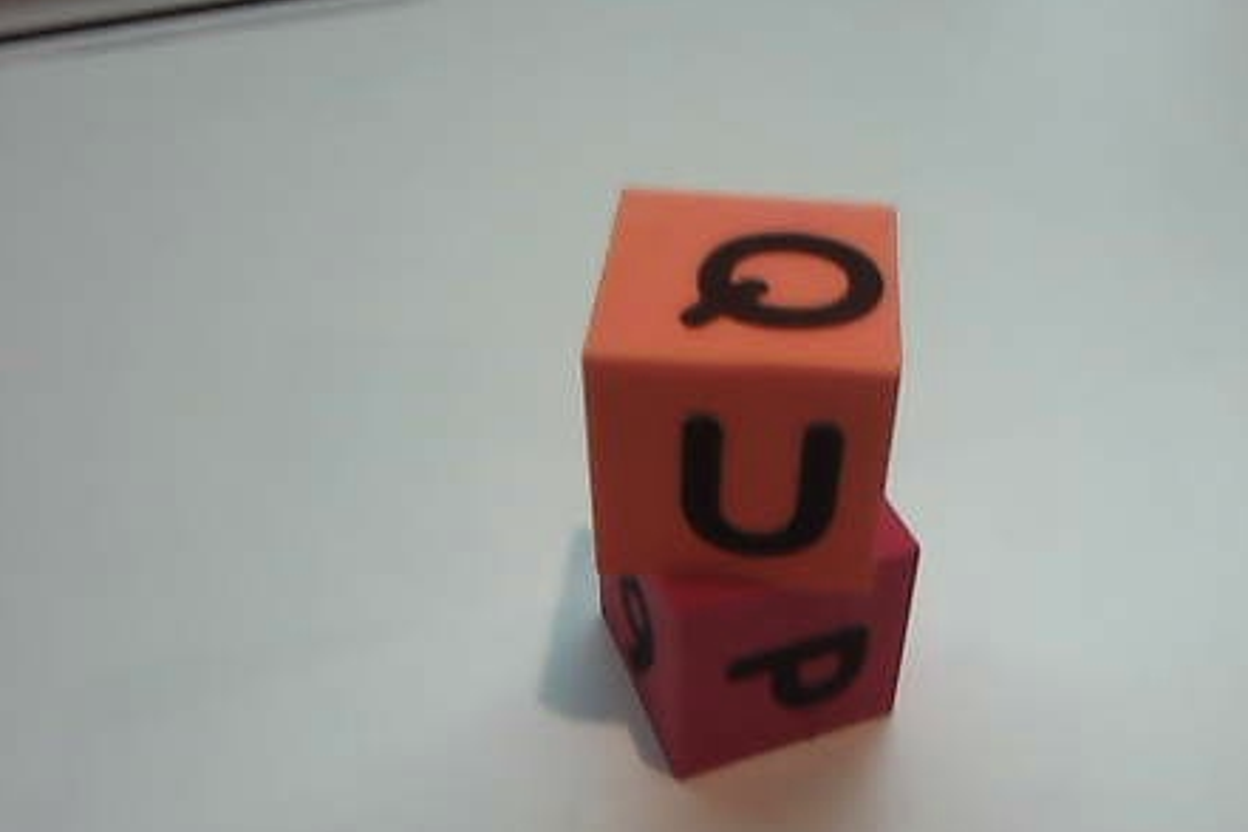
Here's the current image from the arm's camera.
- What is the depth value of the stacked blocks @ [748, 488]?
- About 224 mm.
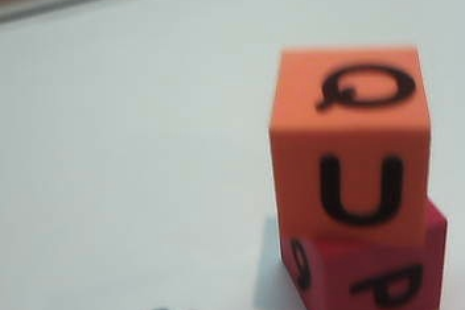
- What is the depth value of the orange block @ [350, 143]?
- About 198 mm.
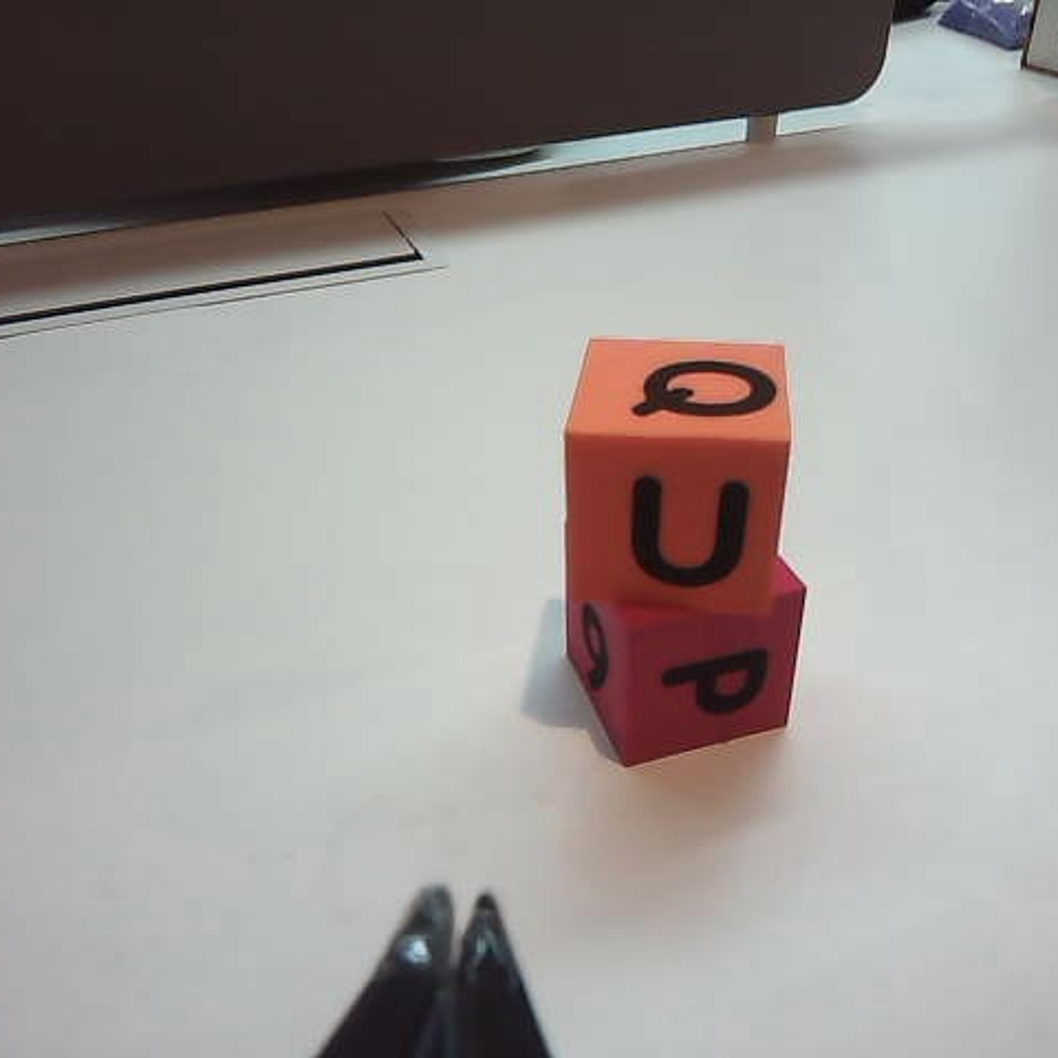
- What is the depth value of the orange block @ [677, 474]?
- About 233 mm.
